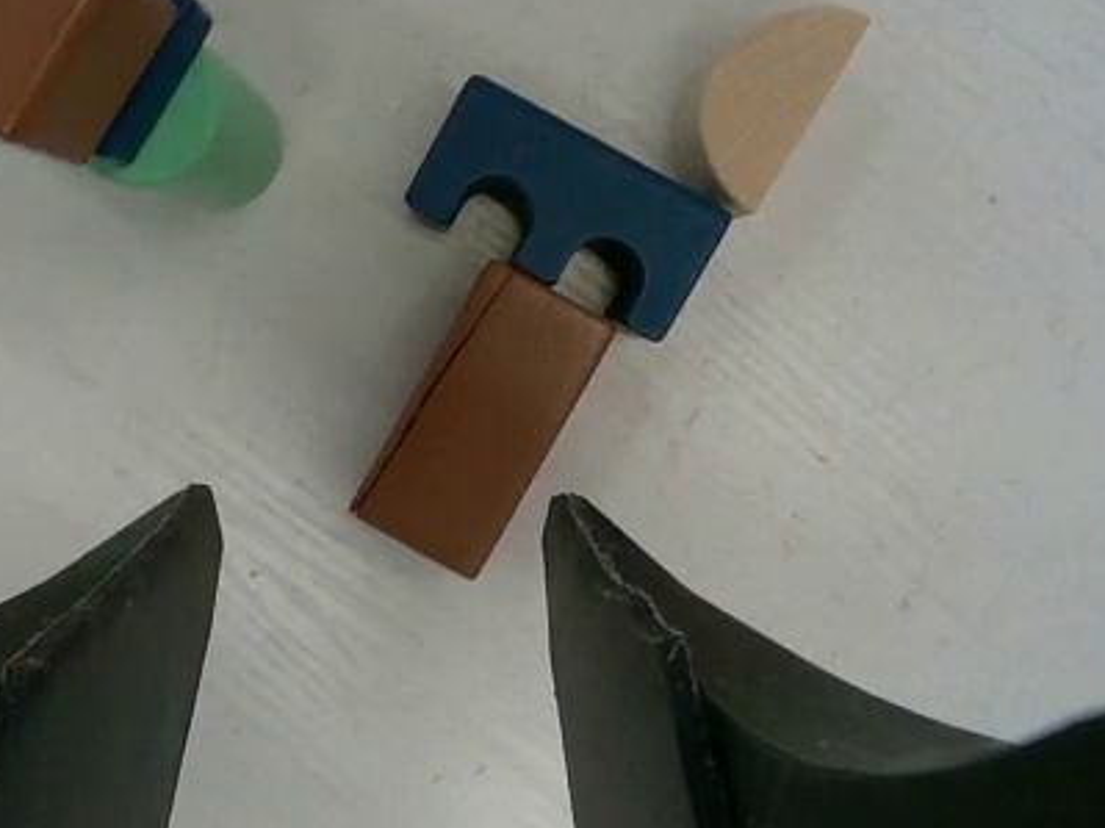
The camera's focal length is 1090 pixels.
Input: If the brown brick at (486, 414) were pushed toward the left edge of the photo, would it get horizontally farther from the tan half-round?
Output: yes
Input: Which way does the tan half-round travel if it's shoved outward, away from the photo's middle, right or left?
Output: right
